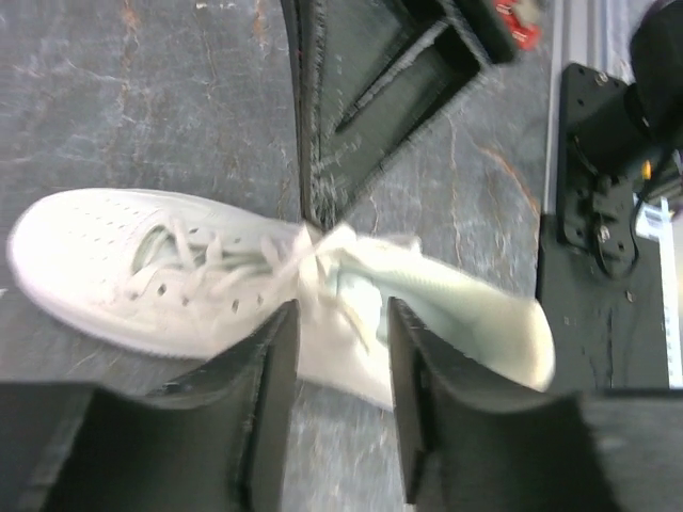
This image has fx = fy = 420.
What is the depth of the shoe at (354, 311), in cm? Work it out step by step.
True size ≈ 27.0 cm
Edge pixels: (12, 233), (553, 357)
Apparent size = √((553 - 12)² + (357 - 233)²) = 555 px
Distance = focal length × true size / apparent size = 420 × 27.0 / 555 = 20.4 cm
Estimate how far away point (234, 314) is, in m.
0.19
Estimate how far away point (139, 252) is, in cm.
20.4
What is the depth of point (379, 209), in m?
0.32
